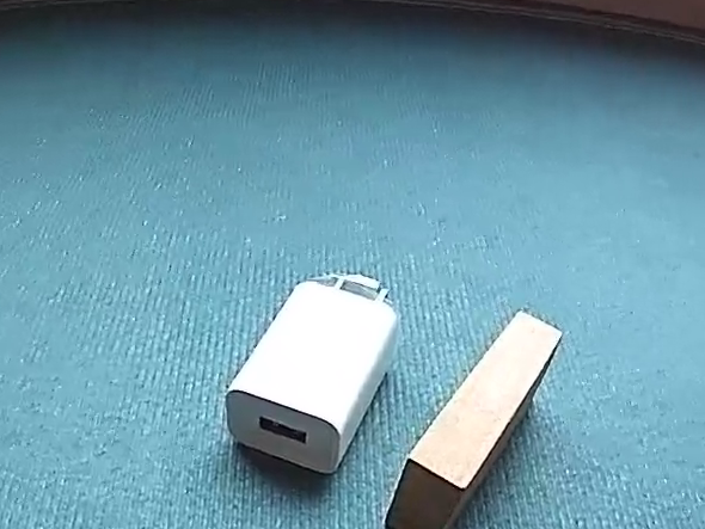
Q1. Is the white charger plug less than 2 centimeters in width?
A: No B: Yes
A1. A

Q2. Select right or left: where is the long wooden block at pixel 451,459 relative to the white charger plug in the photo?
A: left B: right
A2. B

